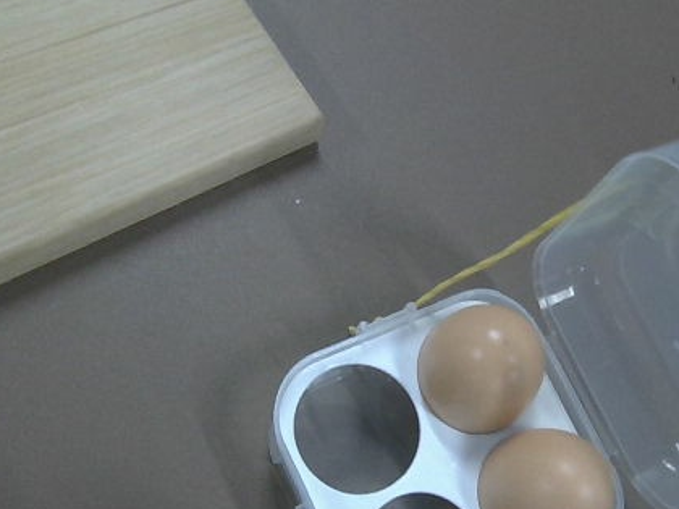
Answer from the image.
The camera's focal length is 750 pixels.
the egg at (482, 359) width, estimated: 4 centimetres
measured depth of the egg at (482, 359): 24 centimetres
